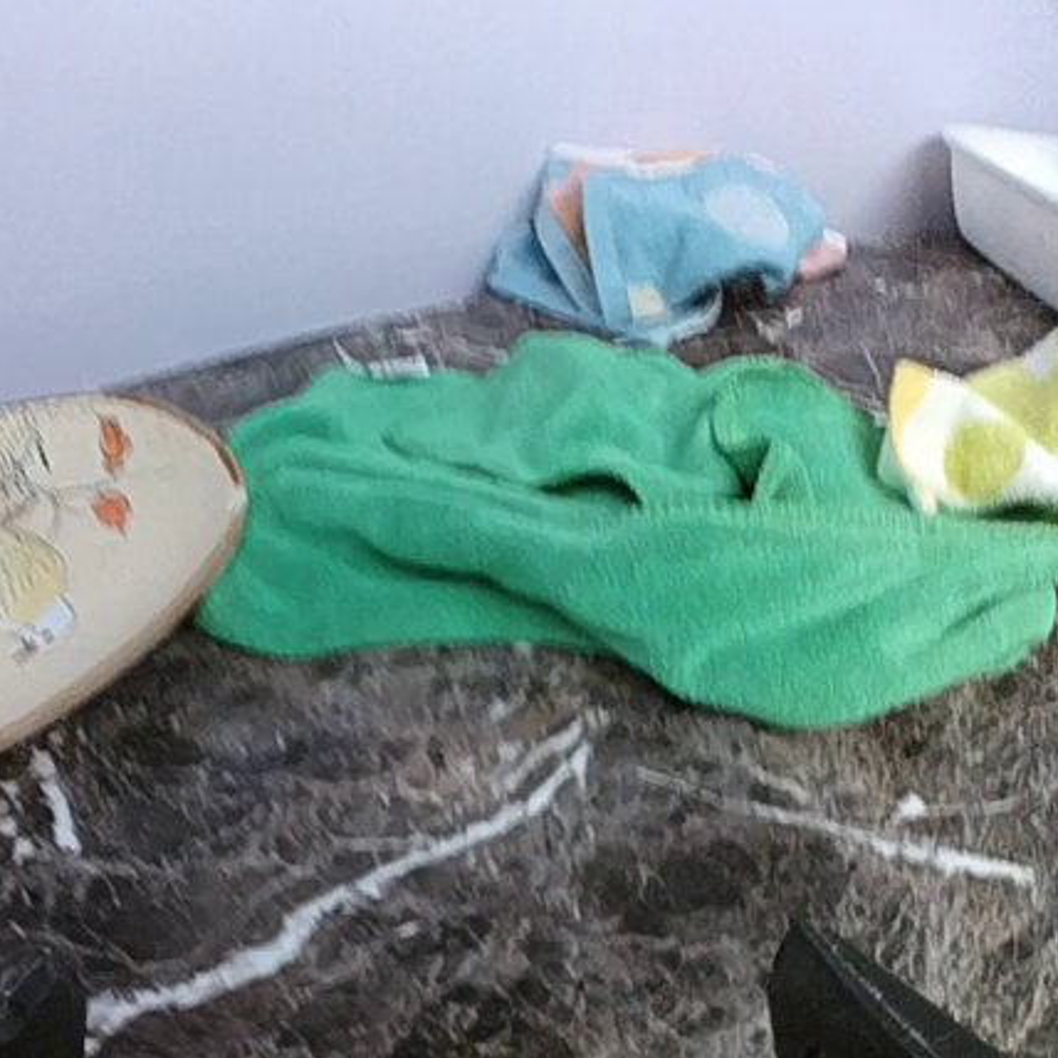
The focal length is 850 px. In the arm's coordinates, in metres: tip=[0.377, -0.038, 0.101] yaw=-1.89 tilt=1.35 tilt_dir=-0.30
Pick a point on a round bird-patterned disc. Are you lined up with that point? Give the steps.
Round bird-patterned disc: pixel (11, 559)
Going straight down, the gripper lands: below the picture
Error right in the picture: about -0.154 m
Error up in the picture: about 0.186 m
Picture right, in the arm's axes = (cos(yaw), sin(yaw)) = (cos(-1.89), sin(-1.89)) = (-0.314, -0.949)
Picture up, in the arm's axes = (-sin(yaw), cos(yaw)) = (0.949, -0.314)
Move = error right * picture right + error up * picture up = -0.154 * (-0.314, -0.949) + 0.186 * (0.949, -0.314) = (0.225, 0.088) m
New position = tip + move = (0.377, -0.038) + (0.225, 0.088) = (0.602, 0.050) m
Length of the move = sqrt(0.225^2 + 0.088^2) = 0.242 m
Lined up (within 0.02 m)? 0.242 >= 0.02, so no
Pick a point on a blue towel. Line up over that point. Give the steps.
Blue towel: pixel (673, 231)
Going straight down, the gripper lands: below the picture
Error right in the picture: about 0.121 m
Error up in the picture: about 0.344 m
Picture right, in the arm's axes = (cos(yaw), sin(yaw)) = (cos(-1.89), sin(-1.89)) = (-0.314, -0.949)
Picture up, in the arm's axes = (-sin(yaw), cos(yaw)) = (0.949, -0.314)
Move = error right * picture right + error up * picture up = 0.121 * (-0.314, -0.949) + 0.344 * (0.949, -0.314) = (0.288, -0.223) m
New position = tip + move = (0.377, -0.038) + (0.288, -0.223) = (0.665, -0.261) m
Length of the move = sqrt(0.288^2 + (-0.223)^2) = 0.364 m
Already lined up (within 0.02 m)? 0.364 >= 0.02, so no
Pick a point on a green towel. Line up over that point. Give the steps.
Green towel: pixel (673, 520)
Going straight down, the gripper lands: below the picture
Error right in the picture: about 0.065 m
Error up in the picture: about 0.137 m
Picture right, in the arm's axes = (cos(yaw), sin(yaw)) = (cos(-1.89), sin(-1.89)) = (-0.314, -0.949)
Picture up, in the arm's axes = (-sin(yaw), cos(yaw)) = (0.949, -0.314)
Move = error right * picture right + error up * picture up = 0.065 * (-0.314, -0.949) + 0.137 * (0.949, -0.314) = (0.110, -0.105) m
New position = tip + move = (0.377, -0.038) + (0.110, -0.105) = (0.487, -0.143) m
Length of the move = sqrt(0.110^2 + (-0.105)^2) = 0.152 m
Already lined up (within 0.02 m)? 0.152 >= 0.02, so no
